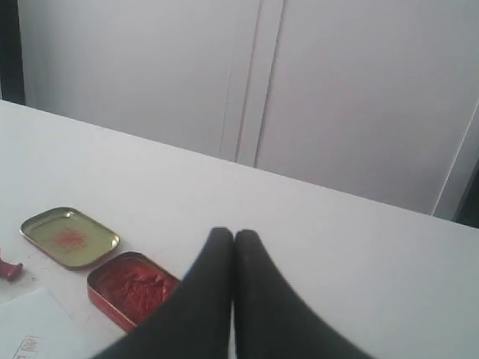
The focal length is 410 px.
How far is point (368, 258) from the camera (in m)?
0.617
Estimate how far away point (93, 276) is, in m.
0.499
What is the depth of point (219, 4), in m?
0.966
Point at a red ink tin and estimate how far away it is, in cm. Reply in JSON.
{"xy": [131, 287], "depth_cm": 49.7}
